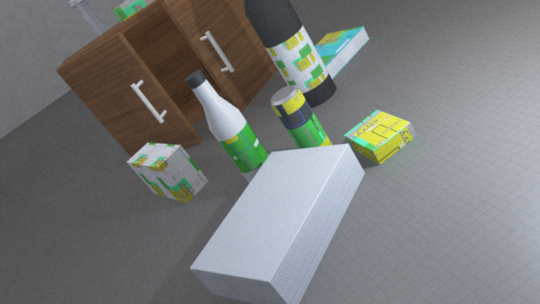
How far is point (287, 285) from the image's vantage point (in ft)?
1.736

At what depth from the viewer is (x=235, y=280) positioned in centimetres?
55.9

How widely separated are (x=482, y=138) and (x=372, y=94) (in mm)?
284

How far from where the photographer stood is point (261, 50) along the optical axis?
120.6 cm

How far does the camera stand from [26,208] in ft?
4.974

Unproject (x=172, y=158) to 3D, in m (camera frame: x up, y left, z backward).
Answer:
(-0.013, 0.192, -0.880)

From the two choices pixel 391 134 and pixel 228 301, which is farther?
pixel 391 134

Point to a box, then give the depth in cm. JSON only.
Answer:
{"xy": [168, 171], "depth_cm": 87.6}

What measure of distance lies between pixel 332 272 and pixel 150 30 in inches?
39.59

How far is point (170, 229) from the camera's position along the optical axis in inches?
33.83

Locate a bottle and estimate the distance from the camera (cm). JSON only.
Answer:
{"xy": [229, 127], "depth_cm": 73.7}

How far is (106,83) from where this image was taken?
3.542 ft

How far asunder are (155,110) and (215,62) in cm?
18.6

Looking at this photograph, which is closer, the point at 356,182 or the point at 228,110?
the point at 356,182

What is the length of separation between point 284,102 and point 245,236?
22.3 centimetres

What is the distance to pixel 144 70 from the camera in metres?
1.018

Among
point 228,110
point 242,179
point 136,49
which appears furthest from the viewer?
point 136,49

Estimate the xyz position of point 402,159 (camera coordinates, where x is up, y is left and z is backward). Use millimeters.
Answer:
(-11, -194, -652)

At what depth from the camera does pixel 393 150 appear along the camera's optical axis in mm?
669
